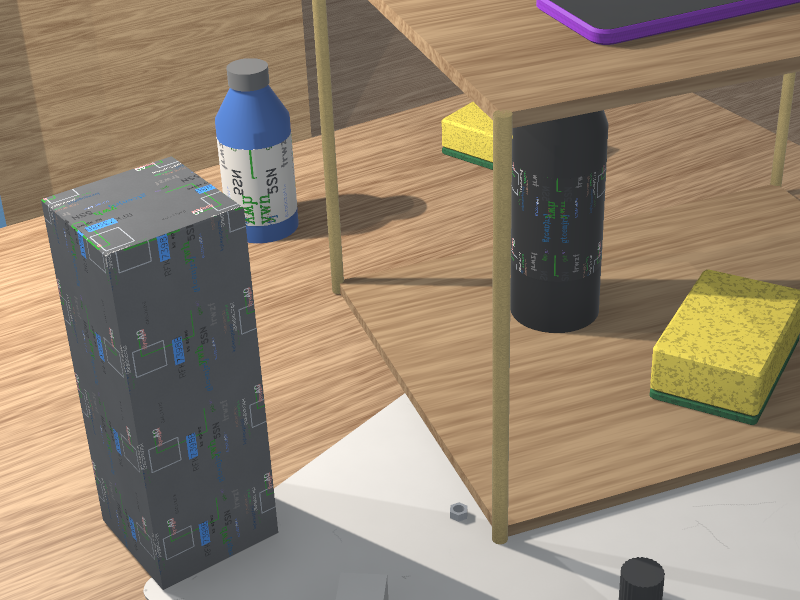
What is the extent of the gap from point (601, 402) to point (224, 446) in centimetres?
25.3

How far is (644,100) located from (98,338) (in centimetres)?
28.7

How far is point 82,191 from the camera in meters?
0.688

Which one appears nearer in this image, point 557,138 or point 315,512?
point 315,512

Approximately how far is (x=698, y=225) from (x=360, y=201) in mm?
264

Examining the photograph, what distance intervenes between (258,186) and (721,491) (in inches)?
16.50

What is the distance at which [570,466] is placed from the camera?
810mm

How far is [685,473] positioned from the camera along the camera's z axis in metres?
0.801

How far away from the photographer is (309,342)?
94.4 centimetres

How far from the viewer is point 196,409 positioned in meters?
0.706

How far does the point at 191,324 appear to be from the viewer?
0.681 metres

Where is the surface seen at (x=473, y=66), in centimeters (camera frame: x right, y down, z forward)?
(3.6, -11.4, 68.1)

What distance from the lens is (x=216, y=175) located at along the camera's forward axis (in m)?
1.157

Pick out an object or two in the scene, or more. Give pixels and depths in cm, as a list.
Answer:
- nut (458, 511): 79.1 cm
- box (166, 364): 68.2 cm

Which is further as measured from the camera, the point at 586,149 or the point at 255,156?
the point at 255,156

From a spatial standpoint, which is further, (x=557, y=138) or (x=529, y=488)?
(x=557, y=138)

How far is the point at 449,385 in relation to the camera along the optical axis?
0.881 meters

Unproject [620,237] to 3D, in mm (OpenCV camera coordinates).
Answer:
(162, -46, 1030)
